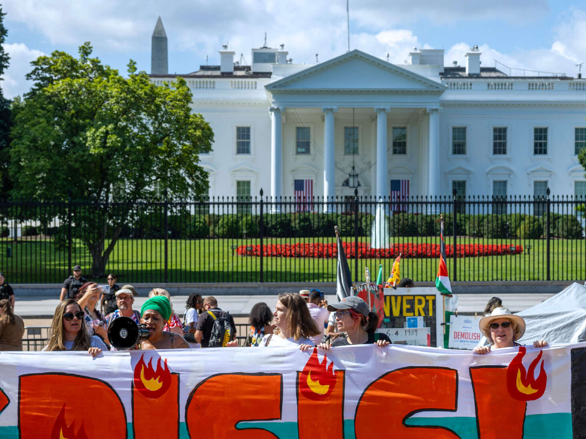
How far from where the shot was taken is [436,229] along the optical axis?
3432cm

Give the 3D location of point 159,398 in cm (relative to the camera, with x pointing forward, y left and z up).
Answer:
(608, 93, -126)

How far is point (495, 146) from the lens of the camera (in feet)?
197

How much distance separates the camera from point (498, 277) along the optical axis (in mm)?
25447

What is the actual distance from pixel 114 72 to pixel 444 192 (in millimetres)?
34309

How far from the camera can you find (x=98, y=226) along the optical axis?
86.2 feet

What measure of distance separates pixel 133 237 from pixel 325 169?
3249 centimetres

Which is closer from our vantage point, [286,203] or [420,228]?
[286,203]

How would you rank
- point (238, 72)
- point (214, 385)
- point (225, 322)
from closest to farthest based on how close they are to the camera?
point (214, 385) → point (225, 322) → point (238, 72)

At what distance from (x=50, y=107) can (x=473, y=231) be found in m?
18.7

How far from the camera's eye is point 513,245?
35152 millimetres

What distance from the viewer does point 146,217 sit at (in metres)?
25.8

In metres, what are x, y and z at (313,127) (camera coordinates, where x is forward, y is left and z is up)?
(59.86, -1.47, 6.41)

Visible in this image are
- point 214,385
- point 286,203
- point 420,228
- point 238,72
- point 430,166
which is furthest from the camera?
point 238,72

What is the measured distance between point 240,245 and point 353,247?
328 inches

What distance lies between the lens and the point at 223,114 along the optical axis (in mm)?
60064

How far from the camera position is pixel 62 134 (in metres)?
28.4

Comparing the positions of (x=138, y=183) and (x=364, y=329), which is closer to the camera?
(x=364, y=329)

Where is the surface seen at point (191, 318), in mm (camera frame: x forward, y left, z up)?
(11414, 1331, -1304)

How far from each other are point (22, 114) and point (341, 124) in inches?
1270

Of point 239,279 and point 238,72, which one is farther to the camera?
point 238,72

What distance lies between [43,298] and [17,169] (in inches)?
243

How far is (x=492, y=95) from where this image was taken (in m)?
59.8
